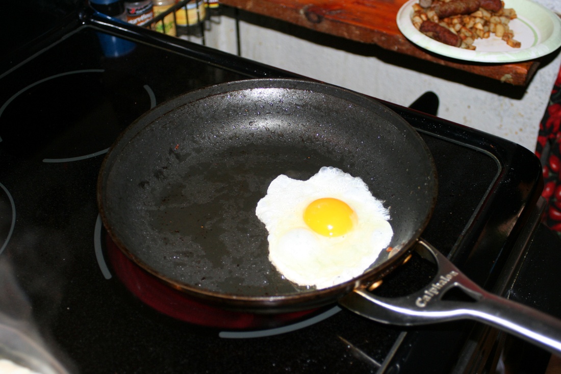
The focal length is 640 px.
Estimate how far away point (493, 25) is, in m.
0.794
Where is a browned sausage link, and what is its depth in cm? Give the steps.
Location: (439, 33)
Opposite edges: (421, 24), (461, 43)
Size in pixels = sqrt((461 - 421)^2 + (43 - 24)^2) = 44 px
Physical size ≈ 5.2 cm
Depth = focal length * physical size / size in pixels = 640 * 5.2 / 44 = 75.6 cm
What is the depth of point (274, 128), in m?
0.603
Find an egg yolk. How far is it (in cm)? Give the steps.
Location: (330, 217)
Opposite edges: (304, 213), (355, 221)
Size in pixels = sqrt((355 - 304)^2 + (221 - 213)^2) = 52 px
Physical size ≈ 4.2 cm
Depth = focal length * physical size / size in pixels = 640 * 4.2 / 52 = 51.7 cm
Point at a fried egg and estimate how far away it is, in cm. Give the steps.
Location: (324, 227)
Opposite edges: (257, 216), (392, 235)
Size in pixels = sqrt((392 - 257)^2 + (235 - 216)^2) = 136 px
Physical size ≈ 10.9 cm
Depth = focal length * physical size / size in pixels = 640 * 10.9 / 136 = 51.3 cm
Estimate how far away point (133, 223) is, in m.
0.512
